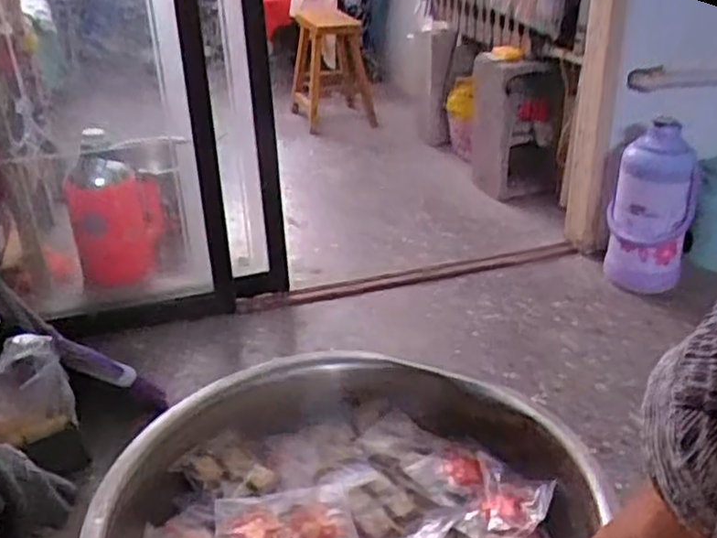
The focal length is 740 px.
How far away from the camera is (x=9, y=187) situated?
4.624 ft

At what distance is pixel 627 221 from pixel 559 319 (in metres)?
0.23

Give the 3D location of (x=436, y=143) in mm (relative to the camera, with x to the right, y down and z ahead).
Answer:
(223, -358, 2094)

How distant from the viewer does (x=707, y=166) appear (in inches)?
57.13

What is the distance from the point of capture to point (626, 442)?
3.863 feet

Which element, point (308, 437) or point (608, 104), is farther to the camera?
point (608, 104)

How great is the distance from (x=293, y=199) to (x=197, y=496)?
100.5 centimetres

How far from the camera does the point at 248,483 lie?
3.526ft

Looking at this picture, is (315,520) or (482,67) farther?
(482,67)

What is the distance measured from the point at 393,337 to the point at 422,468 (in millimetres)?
441

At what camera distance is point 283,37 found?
2184 millimetres

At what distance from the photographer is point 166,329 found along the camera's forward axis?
4.806 ft

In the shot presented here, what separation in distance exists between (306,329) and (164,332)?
283 millimetres

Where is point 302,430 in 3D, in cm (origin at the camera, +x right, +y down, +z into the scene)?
(-8.7, 24.9, 113.6)

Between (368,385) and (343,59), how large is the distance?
1.36m

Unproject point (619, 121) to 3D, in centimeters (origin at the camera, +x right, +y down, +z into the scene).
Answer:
(53.3, -30.1, 149.7)

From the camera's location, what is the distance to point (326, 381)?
115.9 cm

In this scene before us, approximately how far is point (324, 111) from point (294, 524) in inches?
59.41

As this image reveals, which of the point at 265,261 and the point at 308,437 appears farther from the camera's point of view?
the point at 265,261

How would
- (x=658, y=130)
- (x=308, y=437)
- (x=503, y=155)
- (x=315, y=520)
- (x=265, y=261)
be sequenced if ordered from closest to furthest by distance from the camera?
(x=315, y=520) → (x=308, y=437) → (x=658, y=130) → (x=265, y=261) → (x=503, y=155)

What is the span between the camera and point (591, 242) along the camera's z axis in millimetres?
1600

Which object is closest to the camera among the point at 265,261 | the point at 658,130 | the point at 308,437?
the point at 308,437

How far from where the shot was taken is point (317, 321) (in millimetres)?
1514
